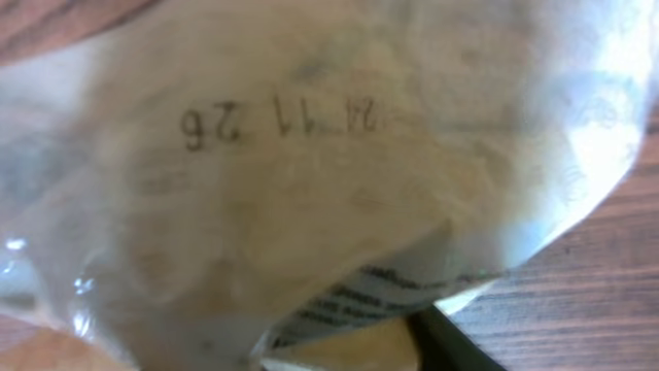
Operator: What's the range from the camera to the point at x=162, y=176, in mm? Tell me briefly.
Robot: Seen from the camera, the point at x=162, y=176 lies at a depth of 89 mm.
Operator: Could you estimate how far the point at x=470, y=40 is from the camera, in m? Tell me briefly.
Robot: Measured from the camera, the point at x=470, y=40 is 0.071 m away.
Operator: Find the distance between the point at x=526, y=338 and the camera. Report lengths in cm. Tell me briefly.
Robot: From the lens, the point at x=526, y=338 is about 10.7 cm away.
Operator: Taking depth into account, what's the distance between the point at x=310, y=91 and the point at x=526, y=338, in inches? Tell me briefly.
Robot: The distance separating the point at x=310, y=91 and the point at x=526, y=338 is roughly 4.1 in.
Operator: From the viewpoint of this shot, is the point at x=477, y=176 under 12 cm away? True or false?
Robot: True
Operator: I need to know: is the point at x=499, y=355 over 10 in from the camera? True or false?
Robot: False
